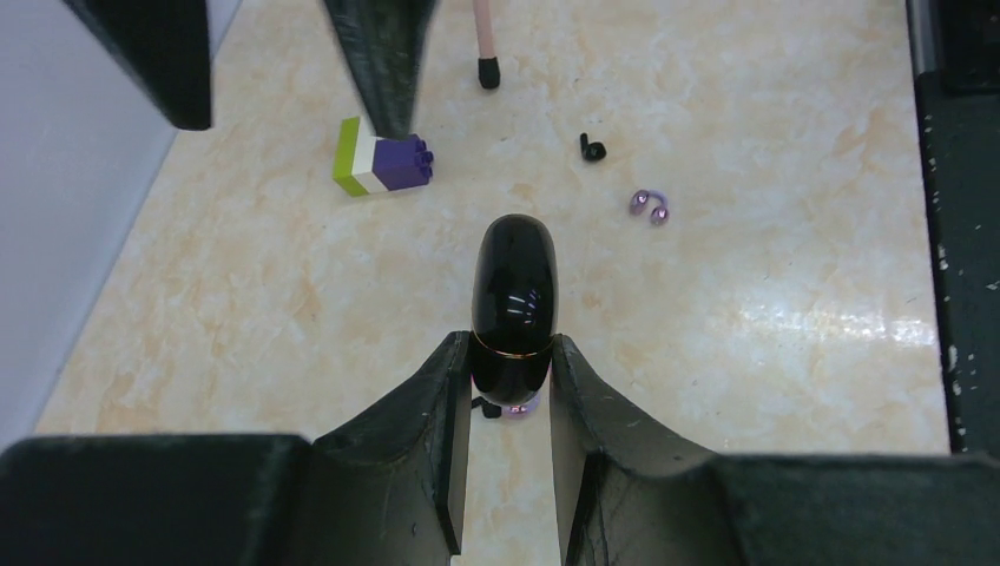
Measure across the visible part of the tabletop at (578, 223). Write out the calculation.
Real size ≈ 69.7 cm
Edges: (138, 218), (926, 227)
Size in pixels = √((926 − 138)² + (227 − 218)²) = 788 px
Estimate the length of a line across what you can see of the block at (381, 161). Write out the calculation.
Real size ≈ 8.7 cm
Edges: (336, 153), (432, 170)
Size in pixels = √((432 − 336)² + (170 − 153)²) = 97 px
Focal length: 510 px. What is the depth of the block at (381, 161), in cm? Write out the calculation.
Depth = focal length × real size ÷ size in pixels = 510 × 8.7 ÷ 97 = 45.7 cm
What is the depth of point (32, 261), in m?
0.486
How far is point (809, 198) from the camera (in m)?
0.351
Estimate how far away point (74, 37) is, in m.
0.510
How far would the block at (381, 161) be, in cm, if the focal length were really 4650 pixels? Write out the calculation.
Depth = focal length × real size ÷ size in pixels = 4650 × 8.7 ÷ 97 = 417.1 cm
